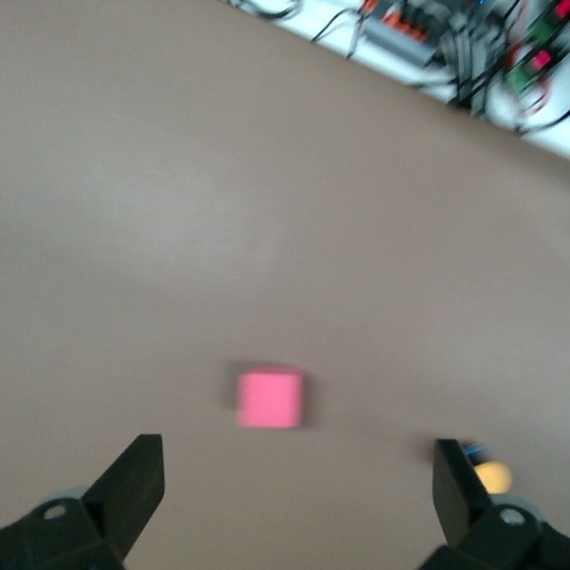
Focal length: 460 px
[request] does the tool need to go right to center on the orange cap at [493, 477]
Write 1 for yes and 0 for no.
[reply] 1
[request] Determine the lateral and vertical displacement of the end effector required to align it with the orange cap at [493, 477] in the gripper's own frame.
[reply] Go 189 mm to the right and 170 mm down.
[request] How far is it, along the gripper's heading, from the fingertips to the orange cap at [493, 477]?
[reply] About 318 mm, forward only.
